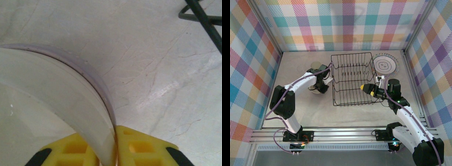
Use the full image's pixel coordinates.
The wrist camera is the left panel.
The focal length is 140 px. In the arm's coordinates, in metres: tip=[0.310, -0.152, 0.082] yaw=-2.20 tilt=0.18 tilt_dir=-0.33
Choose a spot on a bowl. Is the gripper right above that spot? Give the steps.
Bowl: pixel (39, 93)
Going straight down, the gripper lands at: (110, 95)
Error right in the image: about -0.025 m
Error up in the image: about 0.039 m
Image right, in the arm's axes = (cos(yaw), sin(yaw)) = (cos(-2.20), sin(-2.20)) = (-0.589, -0.808)
Image up, in the arm's axes = (-sin(yaw), cos(yaw)) = (0.808, -0.589)
Move = error right * image right + error up * image up = -0.025 * (-0.589, -0.808) + 0.039 * (0.808, -0.589) = (0.046, -0.003) m
Target = tip + move = (0.310, -0.152) + (0.046, -0.003) = (0.356, -0.155) m
Length of the move = sqrt(0.046^2 + (-0.003)^2) = 0.046 m
Lined up (within 0.02 m)? 0.046 >= 0.02, so no
